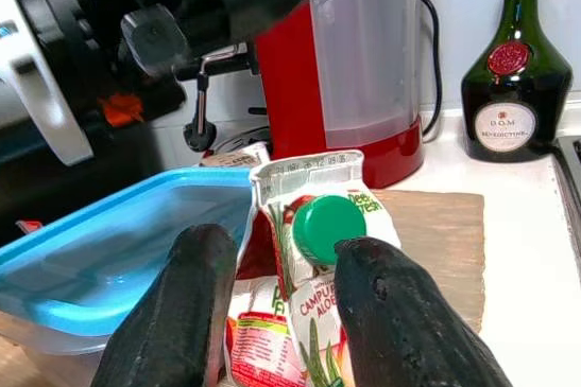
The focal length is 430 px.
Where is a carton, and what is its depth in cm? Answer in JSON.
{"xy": [308, 310], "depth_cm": 17.7}
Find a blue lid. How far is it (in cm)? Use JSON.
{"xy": [110, 234], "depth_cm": 26.7}
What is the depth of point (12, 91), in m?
0.12
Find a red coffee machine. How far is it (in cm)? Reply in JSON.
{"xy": [357, 76], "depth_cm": 42.6}
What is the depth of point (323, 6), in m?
0.41
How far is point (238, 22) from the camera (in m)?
0.13
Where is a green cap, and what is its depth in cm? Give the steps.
Location: (326, 228)
Edges: (301, 253), (351, 201)
Span in the image = sqrt((351 - 301)^2 + (253 - 201)^2) = 72 px
True span: about 3.1 cm
Distance from the camera = focal length * true span / span in the image = 430 * 3.1 / 72 = 18.5 cm
